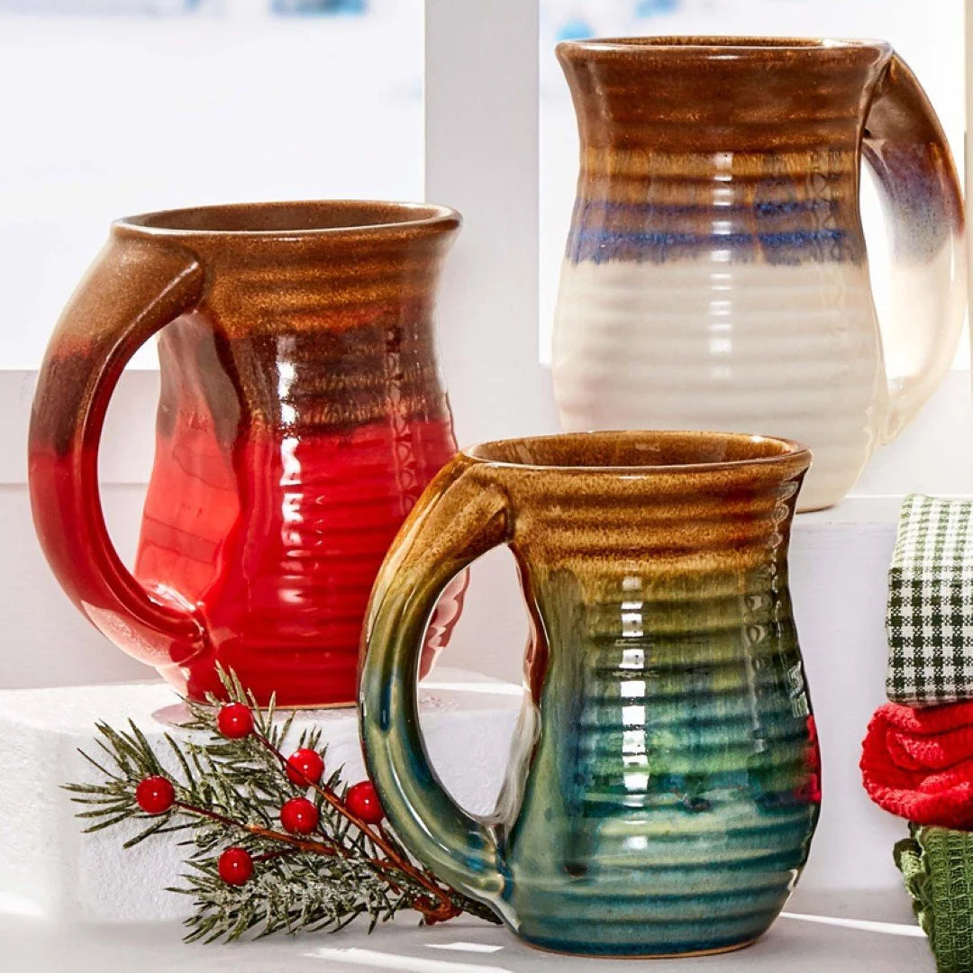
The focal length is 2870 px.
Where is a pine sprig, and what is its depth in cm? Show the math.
Pixel: (252, 824)
Endpoints: (83, 751), (495, 921)
Span in pixels = sqrt((495 - 83)^2 + (921 - 751)^2) = 446 px
True span: about 11.7 cm
Depth = focal length * true span / span in pixels = 2870 * 11.7 / 446 = 75.3 cm
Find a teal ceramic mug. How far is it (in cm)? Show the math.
Pixel: (617, 689)
Endpoints: (597, 436), (632, 953)
Span in pixels = sqrt((632 - 597)^2 + (953 - 436)^2) = 518 px
True span: about 12.7 cm
Depth = focal length * true span / span in pixels = 2870 * 12.7 / 518 = 70.4 cm
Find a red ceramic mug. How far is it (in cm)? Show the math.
Pixel: (251, 435)
Endpoints: (196, 695), (302, 205)
Span in pixels = sqrt((302 - 196)^2 + (695 - 205)^2) = 501 px
True span: about 13.7 cm
Depth = focal length * true span / span in pixels = 2870 * 13.7 / 501 = 78.5 cm
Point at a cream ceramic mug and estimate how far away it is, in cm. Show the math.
Pixel: (756, 244)
Endpoints: (690, 38), (834, 501)
Span in pixels = sqrt((834 - 690)^2 + (501 - 38)^2) = 485 px
True span: about 13.5 cm
Depth = focal length * true span / span in pixels = 2870 * 13.5 / 485 = 79.9 cm
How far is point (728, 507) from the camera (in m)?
0.700
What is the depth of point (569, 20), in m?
0.934
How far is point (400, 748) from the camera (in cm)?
70.6
